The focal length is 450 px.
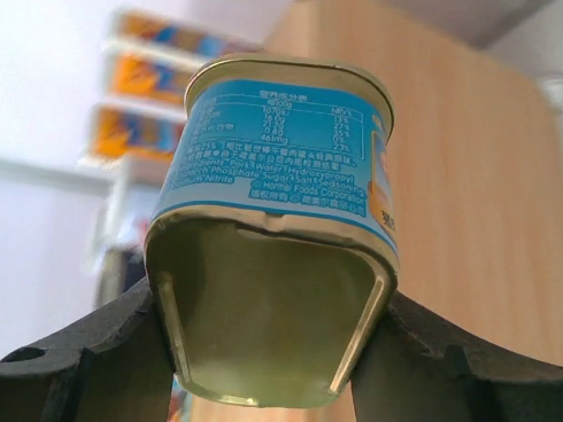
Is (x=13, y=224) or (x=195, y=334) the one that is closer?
(x=195, y=334)

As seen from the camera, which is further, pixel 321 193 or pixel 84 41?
pixel 84 41

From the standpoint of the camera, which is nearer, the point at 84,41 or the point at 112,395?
the point at 112,395

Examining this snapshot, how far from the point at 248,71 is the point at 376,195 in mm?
42

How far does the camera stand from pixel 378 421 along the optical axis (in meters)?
0.10

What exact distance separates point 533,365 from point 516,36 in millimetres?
593

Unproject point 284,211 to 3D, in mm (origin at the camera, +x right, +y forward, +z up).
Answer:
(0, 82, 0)

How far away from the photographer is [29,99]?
0.71 metres

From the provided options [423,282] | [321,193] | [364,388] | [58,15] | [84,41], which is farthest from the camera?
[84,41]

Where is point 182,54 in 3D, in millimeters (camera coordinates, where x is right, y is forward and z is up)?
(-75, 334, 117)

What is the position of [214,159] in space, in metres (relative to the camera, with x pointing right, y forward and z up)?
(-0.013, 0.088, 0.010)

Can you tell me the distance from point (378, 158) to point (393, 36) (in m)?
0.32

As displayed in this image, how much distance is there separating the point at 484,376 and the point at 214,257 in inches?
1.97

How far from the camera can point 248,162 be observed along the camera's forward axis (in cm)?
8.8

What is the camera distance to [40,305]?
850 mm

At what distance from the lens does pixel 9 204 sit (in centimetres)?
87.5

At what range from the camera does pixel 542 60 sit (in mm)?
514

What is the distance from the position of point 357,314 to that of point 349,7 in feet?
1.07

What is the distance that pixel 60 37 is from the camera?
59.0 centimetres

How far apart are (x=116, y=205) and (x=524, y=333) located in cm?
33.1

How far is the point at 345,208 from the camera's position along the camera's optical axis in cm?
8.4

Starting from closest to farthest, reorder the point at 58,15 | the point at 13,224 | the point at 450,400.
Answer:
the point at 450,400
the point at 58,15
the point at 13,224

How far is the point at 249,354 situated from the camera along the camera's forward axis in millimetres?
107
